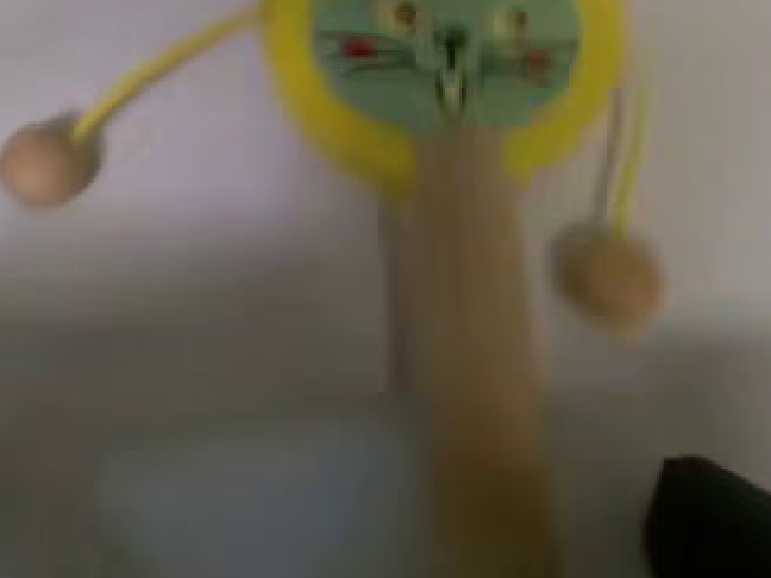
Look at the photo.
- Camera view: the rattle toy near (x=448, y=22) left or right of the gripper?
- Confirmed: right.
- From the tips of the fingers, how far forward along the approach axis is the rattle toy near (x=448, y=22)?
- 4.2 centimeters ahead.
